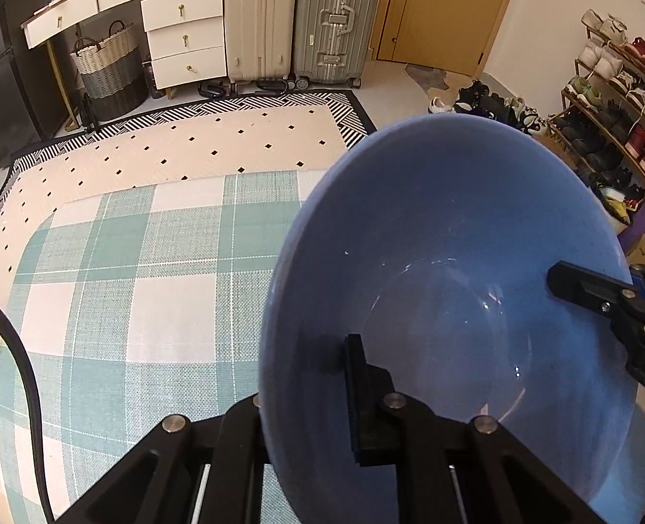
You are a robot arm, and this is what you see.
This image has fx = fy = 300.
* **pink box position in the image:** not in this picture
* **large blue bowl pixel:** (434, 254)
* **the surface at (297, 67) camera distance (millimetres):** 1378
